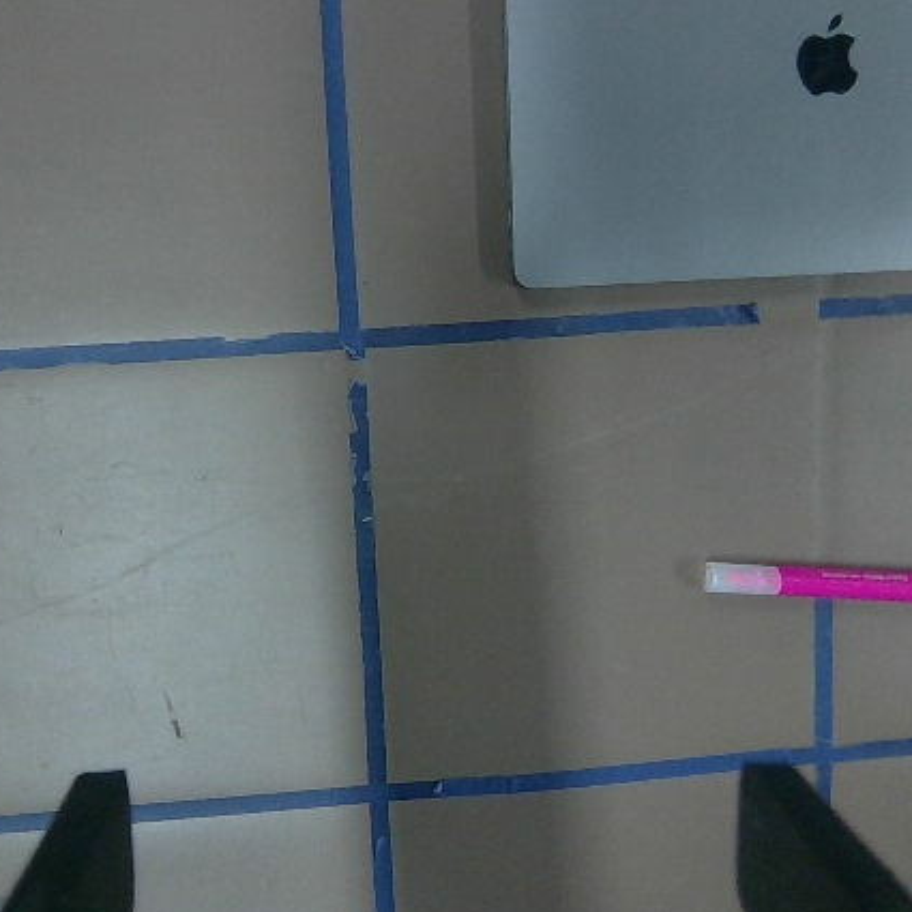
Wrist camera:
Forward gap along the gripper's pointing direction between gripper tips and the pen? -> 0.354 metres.
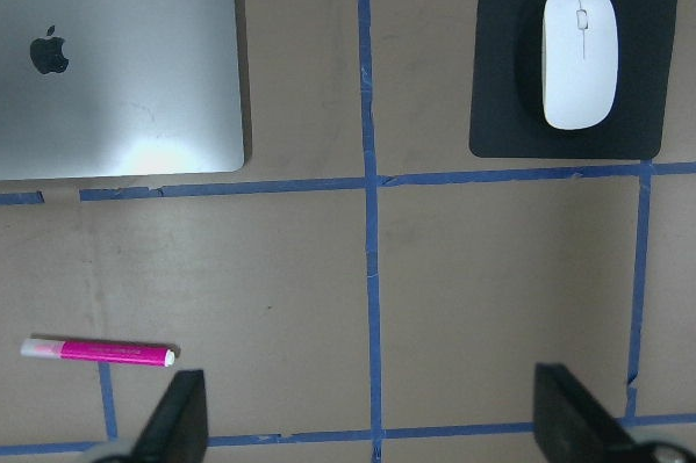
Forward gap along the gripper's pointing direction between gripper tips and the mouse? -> 0.279 metres.
